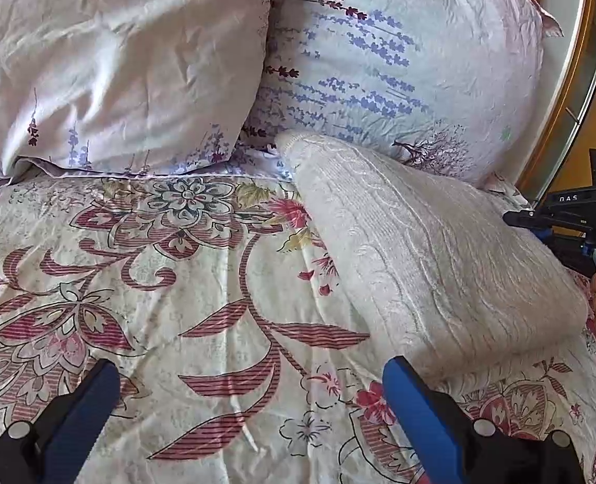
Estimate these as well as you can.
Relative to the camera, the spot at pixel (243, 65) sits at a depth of 22.3 cm.
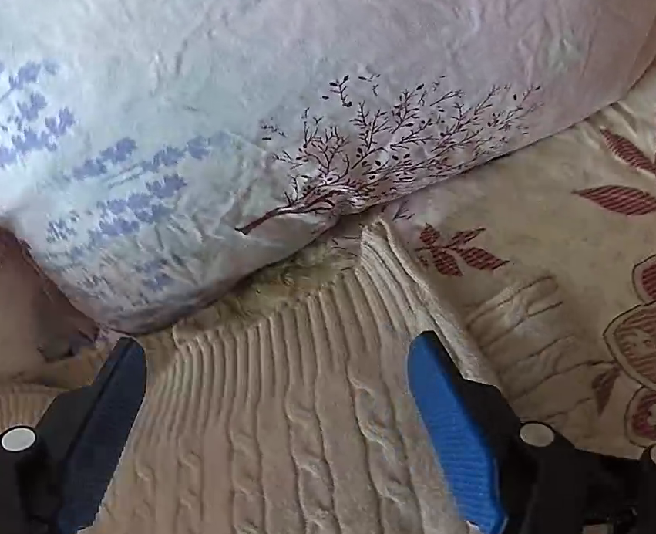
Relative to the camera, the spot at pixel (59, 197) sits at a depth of 18.8 cm.
